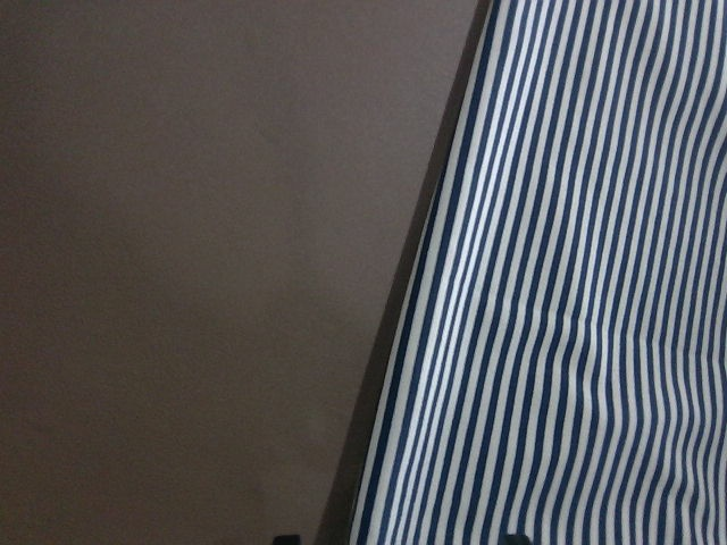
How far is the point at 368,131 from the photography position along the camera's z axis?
7.06 inches

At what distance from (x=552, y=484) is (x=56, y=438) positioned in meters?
0.165

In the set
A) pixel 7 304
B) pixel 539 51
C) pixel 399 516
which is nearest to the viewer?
pixel 7 304

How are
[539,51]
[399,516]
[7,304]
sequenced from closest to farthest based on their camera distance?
[7,304]
[399,516]
[539,51]

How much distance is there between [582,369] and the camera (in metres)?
0.199

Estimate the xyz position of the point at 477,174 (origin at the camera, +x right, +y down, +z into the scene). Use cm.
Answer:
(4.1, -3.6, 18.9)

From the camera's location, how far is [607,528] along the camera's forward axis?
0.202m

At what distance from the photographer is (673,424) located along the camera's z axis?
0.211m

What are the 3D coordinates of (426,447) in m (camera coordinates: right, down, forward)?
(0.021, 0.058, 0.179)

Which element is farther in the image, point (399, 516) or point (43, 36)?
point (399, 516)

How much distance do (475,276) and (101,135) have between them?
0.420 ft

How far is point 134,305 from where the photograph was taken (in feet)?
0.511

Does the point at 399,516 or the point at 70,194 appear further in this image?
the point at 399,516

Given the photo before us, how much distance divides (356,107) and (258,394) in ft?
0.327

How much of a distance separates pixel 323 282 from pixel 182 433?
0.063 m

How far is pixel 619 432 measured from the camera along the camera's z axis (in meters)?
0.202

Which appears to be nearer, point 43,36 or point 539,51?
point 43,36

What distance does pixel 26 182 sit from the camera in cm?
14.9

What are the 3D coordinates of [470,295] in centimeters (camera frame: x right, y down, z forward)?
(3.8, 0.7, 18.7)

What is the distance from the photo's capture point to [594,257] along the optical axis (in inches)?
8.05

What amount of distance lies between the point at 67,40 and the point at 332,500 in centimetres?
16.2

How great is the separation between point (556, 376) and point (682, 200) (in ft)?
0.313

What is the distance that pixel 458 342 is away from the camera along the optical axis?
185 mm
